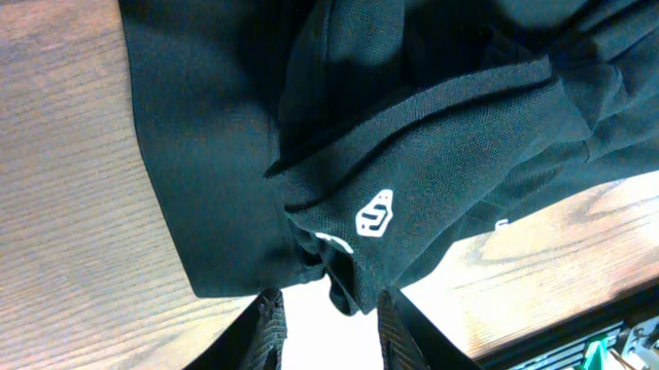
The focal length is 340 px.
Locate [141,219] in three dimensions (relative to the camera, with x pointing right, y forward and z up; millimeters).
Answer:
(-104, 181, -19)

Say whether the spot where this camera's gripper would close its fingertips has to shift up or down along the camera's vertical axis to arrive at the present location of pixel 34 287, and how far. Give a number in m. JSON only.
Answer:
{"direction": "down", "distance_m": 0.024}

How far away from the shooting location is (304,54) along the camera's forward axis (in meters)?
0.124

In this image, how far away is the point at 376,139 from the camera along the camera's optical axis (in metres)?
0.110

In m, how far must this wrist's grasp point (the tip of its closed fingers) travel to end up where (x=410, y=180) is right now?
0.051

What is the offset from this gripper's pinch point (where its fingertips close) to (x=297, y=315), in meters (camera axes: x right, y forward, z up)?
(-0.025, 0.154, -0.063)

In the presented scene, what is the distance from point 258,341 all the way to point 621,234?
1.183ft

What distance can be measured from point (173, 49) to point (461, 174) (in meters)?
0.128

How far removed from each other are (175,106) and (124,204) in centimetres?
6.4

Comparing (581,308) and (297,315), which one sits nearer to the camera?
(297,315)

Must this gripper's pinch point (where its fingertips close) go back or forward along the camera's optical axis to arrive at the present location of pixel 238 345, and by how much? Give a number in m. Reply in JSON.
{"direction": "back", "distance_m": 0.034}

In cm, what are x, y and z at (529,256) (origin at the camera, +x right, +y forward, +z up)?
(16.8, 28.3, -6.1)

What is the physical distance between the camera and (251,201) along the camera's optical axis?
0.613 ft

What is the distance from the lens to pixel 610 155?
222 millimetres

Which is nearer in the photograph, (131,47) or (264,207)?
(131,47)

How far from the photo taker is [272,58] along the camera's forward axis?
0.493ft

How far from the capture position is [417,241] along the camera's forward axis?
5.24 inches

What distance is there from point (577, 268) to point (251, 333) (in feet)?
1.148

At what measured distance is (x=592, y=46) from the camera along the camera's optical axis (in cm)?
17.1

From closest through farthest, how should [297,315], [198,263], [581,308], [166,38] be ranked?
[166,38] → [198,263] → [297,315] → [581,308]

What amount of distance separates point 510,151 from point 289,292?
172 mm

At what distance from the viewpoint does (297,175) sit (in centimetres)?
11.3

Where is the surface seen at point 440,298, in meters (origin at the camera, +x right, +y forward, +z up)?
(0.092, 0.282, -0.096)

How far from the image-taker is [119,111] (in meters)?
0.151

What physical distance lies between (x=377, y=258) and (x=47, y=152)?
0.157 metres

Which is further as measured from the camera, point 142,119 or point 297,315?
point 297,315

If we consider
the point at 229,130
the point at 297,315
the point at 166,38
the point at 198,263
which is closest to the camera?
the point at 166,38
